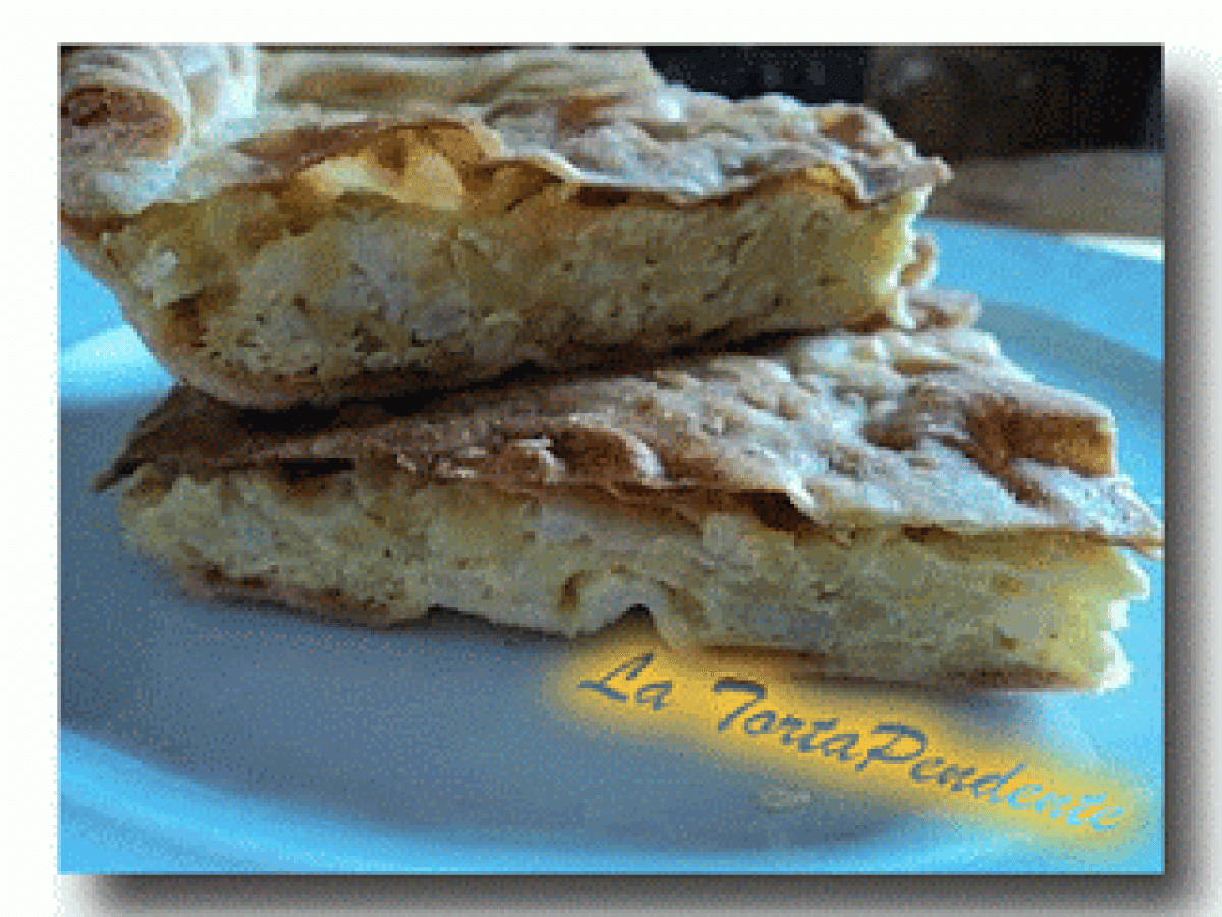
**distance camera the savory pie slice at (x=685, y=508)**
0.261 m.

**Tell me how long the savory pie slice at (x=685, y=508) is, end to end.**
0.130 m.

